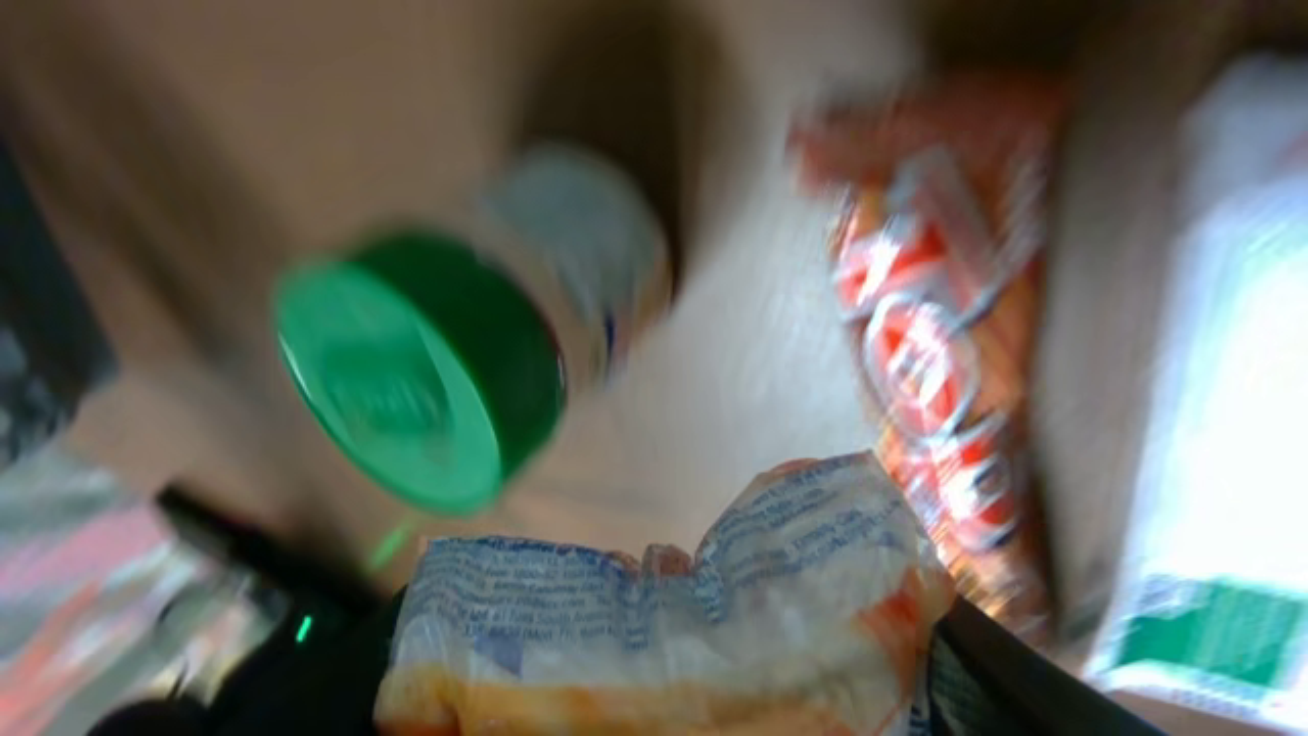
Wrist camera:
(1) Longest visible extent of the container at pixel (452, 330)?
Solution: 99 mm
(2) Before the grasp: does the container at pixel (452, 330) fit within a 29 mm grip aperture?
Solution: no
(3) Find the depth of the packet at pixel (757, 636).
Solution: 69 mm
